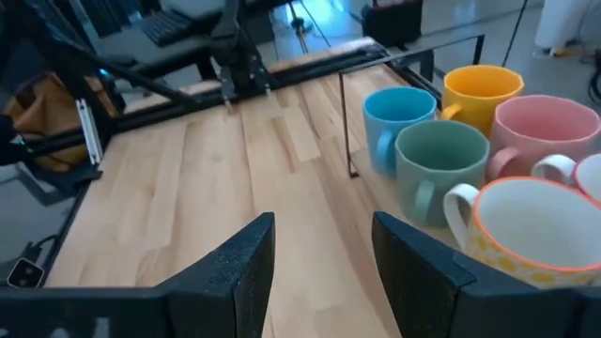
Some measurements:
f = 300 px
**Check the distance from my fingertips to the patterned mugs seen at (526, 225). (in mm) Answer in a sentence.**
The separation between the fingertips and the patterned mugs seen at (526, 225) measures 202 millimetres.

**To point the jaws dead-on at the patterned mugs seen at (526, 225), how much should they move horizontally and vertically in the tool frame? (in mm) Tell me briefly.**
Go 162 millimetres right and 63 millimetres down.

